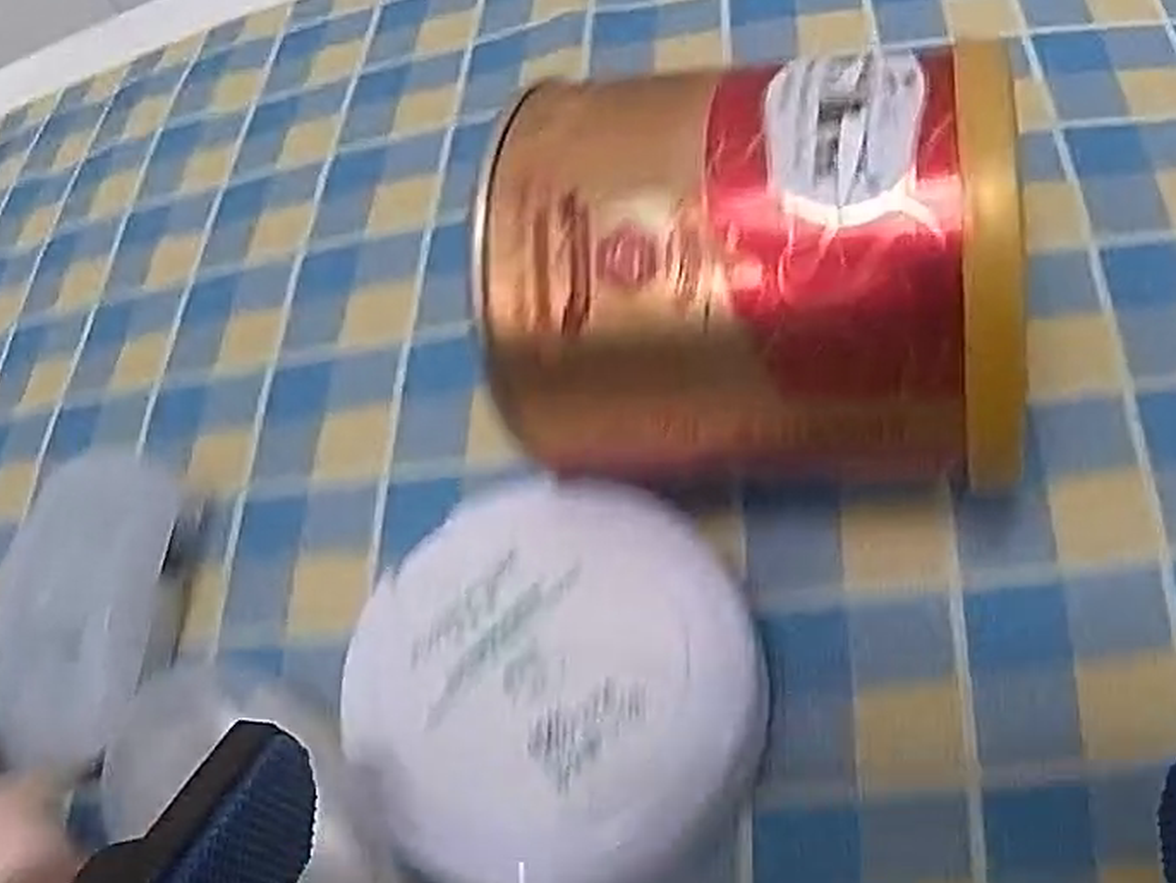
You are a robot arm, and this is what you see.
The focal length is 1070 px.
Which edge should a side-to-side scan start from, left or right, if the round white powder compact at pixel (555, 694) is meant to come ahead of the red-and-gold can at pixel (766, 268)?

Left

Would panning the wrist camera slightly right bring the red-and-gold can at pixel (766, 268) nearer the image centre?

Yes

If this image were a map with north pointing up, which of the red-and-gold can at pixel (766, 268) or the round white powder compact at pixel (555, 694) would lie further north?

The red-and-gold can

